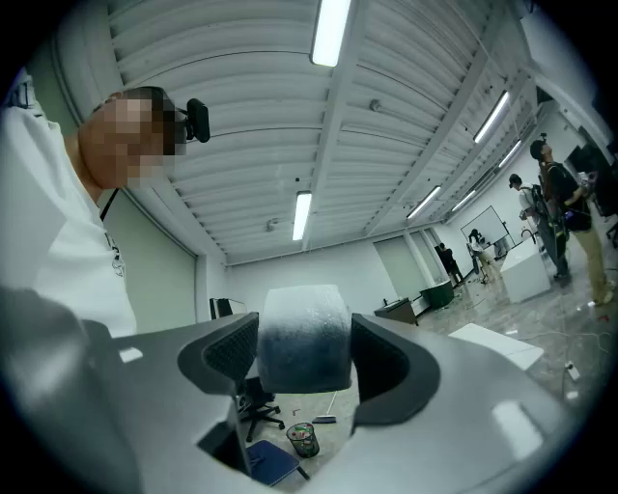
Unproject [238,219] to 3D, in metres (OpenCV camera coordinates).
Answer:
(-1.209, -0.431, 2.484)

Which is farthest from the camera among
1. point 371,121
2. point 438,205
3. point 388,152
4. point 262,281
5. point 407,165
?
point 438,205

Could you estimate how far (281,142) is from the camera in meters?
1.513

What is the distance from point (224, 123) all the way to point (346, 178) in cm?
194.5

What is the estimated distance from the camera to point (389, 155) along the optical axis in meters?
2.040

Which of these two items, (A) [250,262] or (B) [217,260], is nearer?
(B) [217,260]

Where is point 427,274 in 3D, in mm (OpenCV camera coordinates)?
(4275, 1102, 4203)

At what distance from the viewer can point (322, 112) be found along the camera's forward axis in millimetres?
1286

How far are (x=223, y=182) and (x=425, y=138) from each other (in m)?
3.326

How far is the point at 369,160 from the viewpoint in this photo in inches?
81.22

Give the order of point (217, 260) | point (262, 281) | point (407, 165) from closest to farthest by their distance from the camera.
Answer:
point (407, 165)
point (217, 260)
point (262, 281)

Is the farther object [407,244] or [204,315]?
[407,244]

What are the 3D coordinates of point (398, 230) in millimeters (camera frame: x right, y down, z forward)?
(3350, -478, 4755)

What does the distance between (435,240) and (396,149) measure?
5508mm

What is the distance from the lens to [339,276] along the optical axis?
12.754 feet

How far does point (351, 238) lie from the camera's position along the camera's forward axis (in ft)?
14.109

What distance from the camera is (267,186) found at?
2.051m

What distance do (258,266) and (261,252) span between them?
1.309ft

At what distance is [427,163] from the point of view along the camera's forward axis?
79.46 inches

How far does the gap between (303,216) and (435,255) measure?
18.779 feet

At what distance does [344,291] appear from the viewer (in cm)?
369.3

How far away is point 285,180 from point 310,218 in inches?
36.07
